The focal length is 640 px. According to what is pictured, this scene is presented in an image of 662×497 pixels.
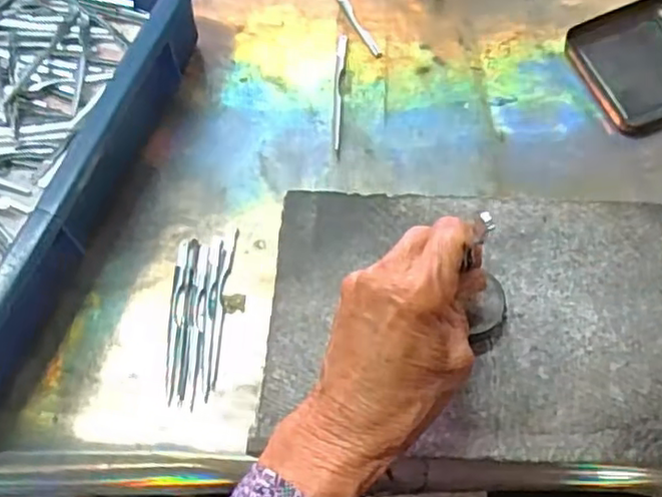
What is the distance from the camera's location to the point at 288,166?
46.8 centimetres

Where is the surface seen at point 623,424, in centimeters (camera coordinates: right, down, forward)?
(15.4, 9.3, 32.9)

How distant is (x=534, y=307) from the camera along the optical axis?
0.355 metres

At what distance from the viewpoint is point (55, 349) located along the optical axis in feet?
1.379

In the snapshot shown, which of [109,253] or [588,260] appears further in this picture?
[109,253]

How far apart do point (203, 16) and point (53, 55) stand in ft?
0.392

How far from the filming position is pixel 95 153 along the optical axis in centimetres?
39.5

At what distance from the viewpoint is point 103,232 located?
1.462 feet

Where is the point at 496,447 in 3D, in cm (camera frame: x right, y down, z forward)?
(8.6, 10.3, 32.7)

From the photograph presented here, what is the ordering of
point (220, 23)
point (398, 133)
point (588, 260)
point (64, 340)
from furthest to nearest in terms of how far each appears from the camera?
point (220, 23)
point (398, 133)
point (64, 340)
point (588, 260)

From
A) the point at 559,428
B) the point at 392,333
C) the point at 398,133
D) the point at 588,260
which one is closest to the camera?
the point at 392,333

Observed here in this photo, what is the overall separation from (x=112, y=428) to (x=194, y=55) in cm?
28.9

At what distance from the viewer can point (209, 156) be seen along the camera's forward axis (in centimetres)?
47.3

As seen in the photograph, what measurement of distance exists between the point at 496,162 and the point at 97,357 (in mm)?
302

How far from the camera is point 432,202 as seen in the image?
38.4 cm

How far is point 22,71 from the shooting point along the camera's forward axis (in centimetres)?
49.0

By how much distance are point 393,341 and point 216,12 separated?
0.379 meters

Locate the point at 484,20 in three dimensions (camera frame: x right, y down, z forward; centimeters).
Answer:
(12.7, -18.9, 52.4)

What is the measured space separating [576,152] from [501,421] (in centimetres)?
22.8

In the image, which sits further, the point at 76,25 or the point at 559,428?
the point at 76,25

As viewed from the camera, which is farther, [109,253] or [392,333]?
[109,253]

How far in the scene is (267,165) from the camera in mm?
470

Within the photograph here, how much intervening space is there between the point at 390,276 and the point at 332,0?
0.342 metres
